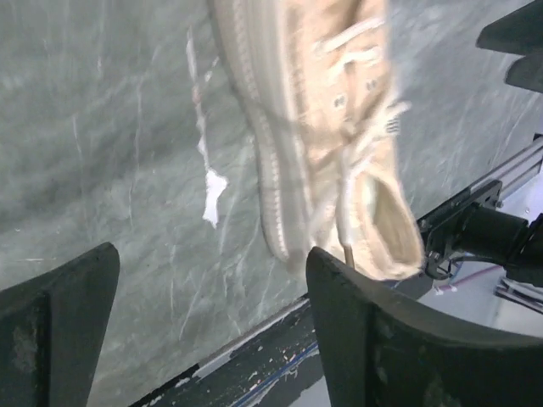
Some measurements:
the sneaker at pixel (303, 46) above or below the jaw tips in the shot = above
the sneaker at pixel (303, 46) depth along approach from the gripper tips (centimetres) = 8.3
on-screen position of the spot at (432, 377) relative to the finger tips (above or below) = below
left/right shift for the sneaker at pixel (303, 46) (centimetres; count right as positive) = +4.1
